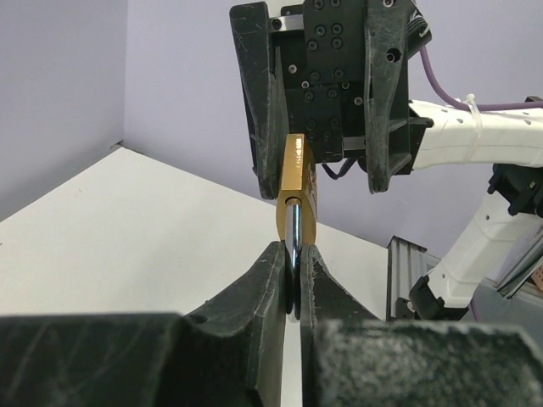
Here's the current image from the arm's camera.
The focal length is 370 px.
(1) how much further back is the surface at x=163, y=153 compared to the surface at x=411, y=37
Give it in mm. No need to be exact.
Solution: around 693 mm
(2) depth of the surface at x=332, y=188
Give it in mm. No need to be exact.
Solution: around 883 mm
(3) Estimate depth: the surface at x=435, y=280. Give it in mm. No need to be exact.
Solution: around 562 mm
